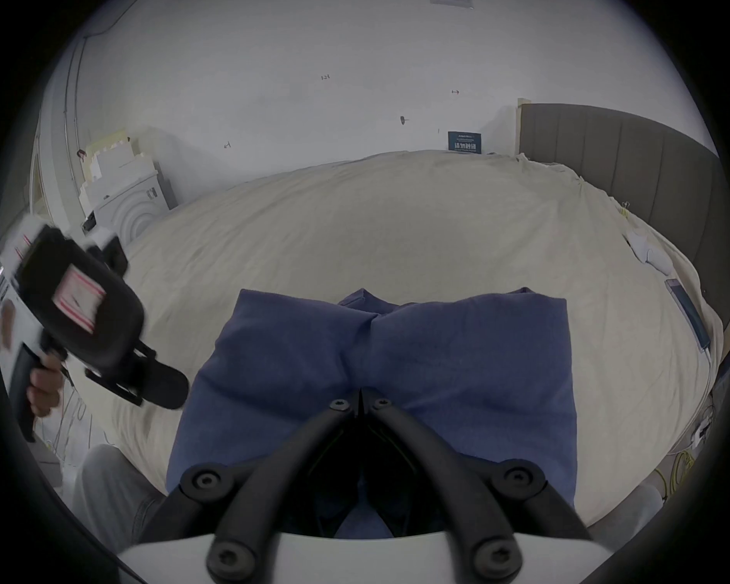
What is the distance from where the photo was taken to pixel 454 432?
0.099 m

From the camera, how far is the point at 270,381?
11.7 centimetres

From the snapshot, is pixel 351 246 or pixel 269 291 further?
pixel 351 246

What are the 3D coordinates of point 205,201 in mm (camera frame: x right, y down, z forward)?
(-773, -443, 825)

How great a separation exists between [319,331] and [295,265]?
140mm

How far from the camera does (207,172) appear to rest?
1006 millimetres

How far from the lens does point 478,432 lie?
0.097 meters

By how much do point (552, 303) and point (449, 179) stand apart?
404mm

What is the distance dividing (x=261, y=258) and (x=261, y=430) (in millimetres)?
225

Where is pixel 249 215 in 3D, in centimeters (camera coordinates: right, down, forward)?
(-25.2, -16.9, 42.0)

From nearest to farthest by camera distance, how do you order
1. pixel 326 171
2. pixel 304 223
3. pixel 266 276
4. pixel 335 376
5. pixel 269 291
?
pixel 335 376 < pixel 269 291 < pixel 266 276 < pixel 304 223 < pixel 326 171

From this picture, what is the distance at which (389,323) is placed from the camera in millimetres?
131

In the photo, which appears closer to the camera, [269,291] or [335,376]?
[335,376]

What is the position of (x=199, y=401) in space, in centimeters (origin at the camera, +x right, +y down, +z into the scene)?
(-11.1, 7.3, 10.8)

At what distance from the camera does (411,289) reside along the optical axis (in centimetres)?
19.5

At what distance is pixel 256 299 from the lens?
14.6 centimetres

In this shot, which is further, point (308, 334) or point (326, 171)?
point (326, 171)

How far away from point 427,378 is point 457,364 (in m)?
0.020

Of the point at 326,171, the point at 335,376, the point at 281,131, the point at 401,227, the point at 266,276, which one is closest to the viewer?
the point at 335,376

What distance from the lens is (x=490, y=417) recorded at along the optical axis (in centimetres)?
10.1

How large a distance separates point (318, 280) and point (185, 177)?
158.9 centimetres

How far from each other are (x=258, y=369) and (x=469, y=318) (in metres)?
0.135

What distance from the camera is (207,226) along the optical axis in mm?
437
